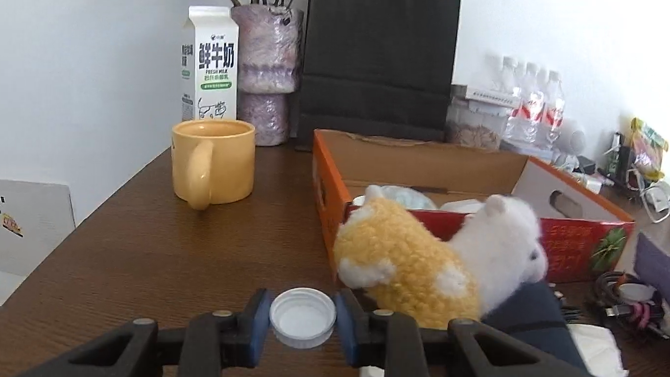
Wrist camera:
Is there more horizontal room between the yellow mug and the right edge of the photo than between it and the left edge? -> yes
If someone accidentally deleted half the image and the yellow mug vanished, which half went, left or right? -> left
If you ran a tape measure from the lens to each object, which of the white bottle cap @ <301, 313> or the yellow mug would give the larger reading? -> the yellow mug
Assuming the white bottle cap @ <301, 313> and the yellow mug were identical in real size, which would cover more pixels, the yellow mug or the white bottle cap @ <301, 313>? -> the white bottle cap
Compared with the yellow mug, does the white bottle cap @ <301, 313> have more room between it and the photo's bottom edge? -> no
